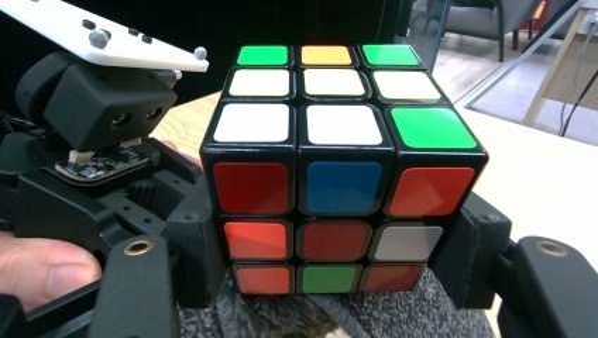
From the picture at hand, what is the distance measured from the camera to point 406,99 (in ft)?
0.26

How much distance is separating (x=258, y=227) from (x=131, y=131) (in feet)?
0.33

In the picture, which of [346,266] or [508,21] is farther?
[508,21]

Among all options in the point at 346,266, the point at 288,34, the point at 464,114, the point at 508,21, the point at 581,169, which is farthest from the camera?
the point at 508,21

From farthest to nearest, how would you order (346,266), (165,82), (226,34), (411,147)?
(226,34) > (165,82) > (346,266) > (411,147)

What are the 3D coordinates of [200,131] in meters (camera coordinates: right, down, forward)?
(-0.135, -0.052, 0.427)

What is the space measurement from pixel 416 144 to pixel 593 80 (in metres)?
1.60

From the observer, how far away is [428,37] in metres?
1.79

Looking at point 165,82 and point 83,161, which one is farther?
point 165,82

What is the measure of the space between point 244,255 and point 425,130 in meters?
0.06

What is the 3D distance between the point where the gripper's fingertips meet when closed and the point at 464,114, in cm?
44.8

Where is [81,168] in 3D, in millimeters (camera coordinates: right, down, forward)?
(-91, 0, 127)

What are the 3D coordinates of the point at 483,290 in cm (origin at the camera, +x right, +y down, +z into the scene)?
(4.6, 3.0, 7.5)

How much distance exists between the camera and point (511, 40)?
3101mm

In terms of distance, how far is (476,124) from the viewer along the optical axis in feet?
1.47

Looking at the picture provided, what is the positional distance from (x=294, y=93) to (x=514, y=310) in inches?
2.74

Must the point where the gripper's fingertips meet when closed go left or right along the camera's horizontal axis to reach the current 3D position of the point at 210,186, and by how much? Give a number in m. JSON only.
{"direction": "left", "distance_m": 0.029}

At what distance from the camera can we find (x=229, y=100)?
0.252 feet

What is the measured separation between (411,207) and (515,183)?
339mm

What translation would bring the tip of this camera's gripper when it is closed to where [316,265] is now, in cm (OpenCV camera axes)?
(-0.3, 2.3, -2.0)

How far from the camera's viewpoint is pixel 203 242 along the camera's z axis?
71 mm

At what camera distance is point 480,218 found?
7.1cm

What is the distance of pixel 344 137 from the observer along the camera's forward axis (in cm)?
6.7

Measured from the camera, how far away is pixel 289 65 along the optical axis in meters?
0.09

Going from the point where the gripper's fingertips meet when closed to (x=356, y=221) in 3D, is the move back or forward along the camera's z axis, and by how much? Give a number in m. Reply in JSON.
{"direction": "back", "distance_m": 0.033}

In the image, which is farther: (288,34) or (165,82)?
(288,34)

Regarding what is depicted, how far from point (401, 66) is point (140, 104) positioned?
0.11m
